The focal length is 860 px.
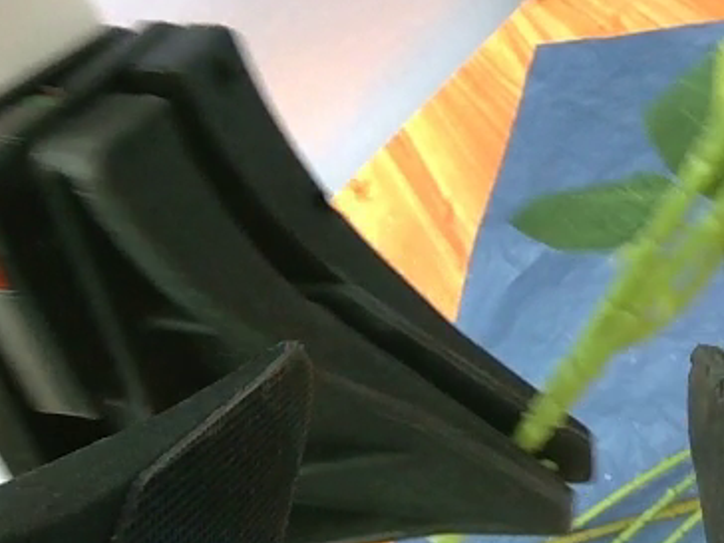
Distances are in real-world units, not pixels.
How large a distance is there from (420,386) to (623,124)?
0.452m

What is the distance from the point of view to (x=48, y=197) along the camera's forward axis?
0.474 ft

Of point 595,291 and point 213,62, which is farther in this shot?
point 595,291

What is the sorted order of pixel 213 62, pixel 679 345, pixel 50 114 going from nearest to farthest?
pixel 50 114
pixel 213 62
pixel 679 345

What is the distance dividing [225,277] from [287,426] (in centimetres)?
3.2

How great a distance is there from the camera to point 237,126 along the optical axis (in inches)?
6.67

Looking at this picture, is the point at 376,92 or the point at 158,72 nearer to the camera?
the point at 158,72

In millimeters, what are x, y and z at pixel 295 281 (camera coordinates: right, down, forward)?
(-12, 2, 176)

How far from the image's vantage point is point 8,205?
14.0 cm

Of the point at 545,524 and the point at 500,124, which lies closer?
the point at 545,524

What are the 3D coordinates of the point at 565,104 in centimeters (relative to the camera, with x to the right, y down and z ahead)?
(15.1, -12.4, 61.6)

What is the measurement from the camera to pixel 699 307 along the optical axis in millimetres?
485

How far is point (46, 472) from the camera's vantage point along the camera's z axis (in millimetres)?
99

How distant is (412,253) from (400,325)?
1.618ft

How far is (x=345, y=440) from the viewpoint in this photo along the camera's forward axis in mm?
176

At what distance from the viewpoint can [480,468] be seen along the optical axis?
0.567 ft

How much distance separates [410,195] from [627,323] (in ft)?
1.799

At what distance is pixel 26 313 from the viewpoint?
148 mm

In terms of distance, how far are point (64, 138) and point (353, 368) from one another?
6.3 cm

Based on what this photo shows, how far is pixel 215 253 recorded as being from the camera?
15.6 centimetres

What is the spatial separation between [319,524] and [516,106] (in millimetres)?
510

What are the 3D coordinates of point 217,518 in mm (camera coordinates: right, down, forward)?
(-17, 30, 109)

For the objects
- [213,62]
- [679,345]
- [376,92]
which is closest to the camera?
[213,62]
